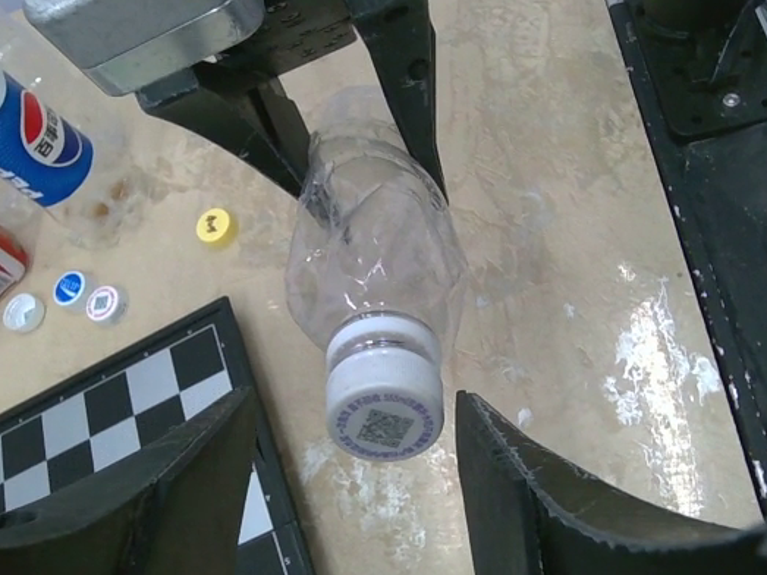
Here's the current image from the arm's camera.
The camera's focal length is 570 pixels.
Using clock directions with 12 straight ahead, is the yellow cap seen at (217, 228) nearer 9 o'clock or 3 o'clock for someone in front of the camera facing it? 3 o'clock
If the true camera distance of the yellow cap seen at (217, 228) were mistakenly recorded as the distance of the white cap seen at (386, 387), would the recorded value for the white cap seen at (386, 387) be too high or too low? too high
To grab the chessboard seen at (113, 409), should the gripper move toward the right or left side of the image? left
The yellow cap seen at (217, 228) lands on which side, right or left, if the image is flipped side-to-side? right
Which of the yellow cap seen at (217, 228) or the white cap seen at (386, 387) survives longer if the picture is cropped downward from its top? the white cap
